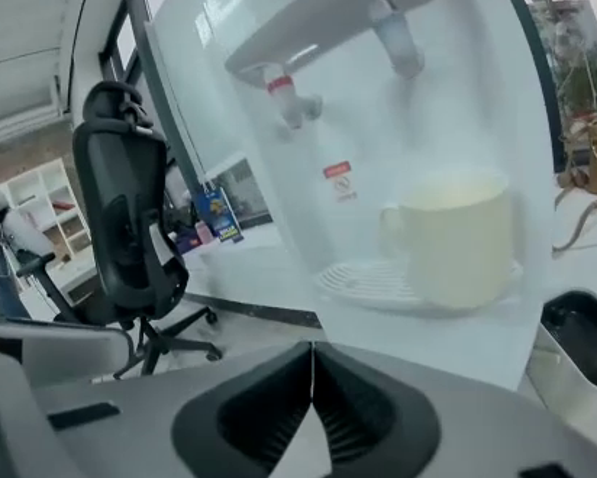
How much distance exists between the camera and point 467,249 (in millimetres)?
119

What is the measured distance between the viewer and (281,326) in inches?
37.69

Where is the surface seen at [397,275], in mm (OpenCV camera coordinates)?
(107, 41, 222)

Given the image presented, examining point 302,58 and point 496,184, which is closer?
point 496,184

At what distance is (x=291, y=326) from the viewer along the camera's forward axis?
0.93 meters

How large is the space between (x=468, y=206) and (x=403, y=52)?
11.6cm

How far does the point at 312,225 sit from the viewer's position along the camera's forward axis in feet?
0.93

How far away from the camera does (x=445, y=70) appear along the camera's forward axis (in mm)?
132

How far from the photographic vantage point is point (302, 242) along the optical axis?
0.28m

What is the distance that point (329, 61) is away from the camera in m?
0.18

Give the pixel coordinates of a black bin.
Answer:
(591, 345)

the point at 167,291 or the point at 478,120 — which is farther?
the point at 167,291

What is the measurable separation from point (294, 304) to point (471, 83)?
0.85 meters

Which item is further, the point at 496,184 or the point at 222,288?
the point at 222,288

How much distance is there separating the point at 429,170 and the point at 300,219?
0.16 metres

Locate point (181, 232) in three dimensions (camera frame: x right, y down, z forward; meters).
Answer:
(-0.827, -0.042, 1.461)

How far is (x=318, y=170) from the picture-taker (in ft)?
0.82

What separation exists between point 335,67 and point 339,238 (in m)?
0.20
